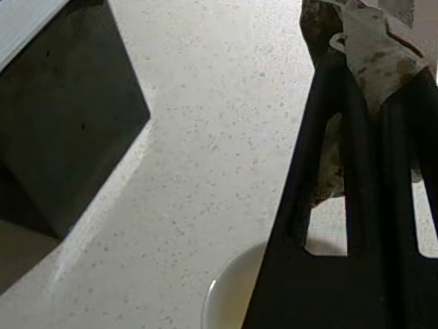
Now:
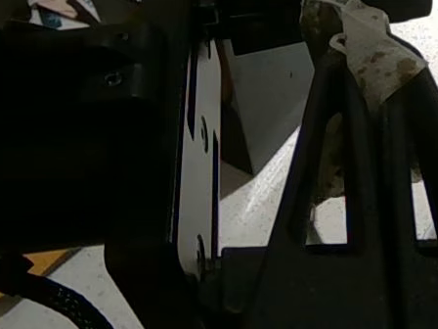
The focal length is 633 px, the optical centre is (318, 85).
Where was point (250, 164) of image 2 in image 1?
[51, 227]
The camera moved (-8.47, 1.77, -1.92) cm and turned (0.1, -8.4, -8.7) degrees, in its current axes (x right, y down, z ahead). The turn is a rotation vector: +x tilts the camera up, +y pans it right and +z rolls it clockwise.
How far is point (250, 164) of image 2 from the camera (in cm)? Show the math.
Match in image 1: (51, 227)
Lens distortion: small
Corrected for the turn = (51, 227) rotated by (-0.1, 8.4, 8.7) degrees = (137, 188)
Parallax in x = 137 - 250 = -113 px
Pixels from centre = 137 - 318 = -181 px
Depth = (focal length * move right - pixels from centre * move ahead) / parallax = (633 * (-8.47) - (-181) * (-1.92)) / (-113) = (-5361.51 - 347.52) / (-113) = -5709.03 / (-113) = 50.5 cm
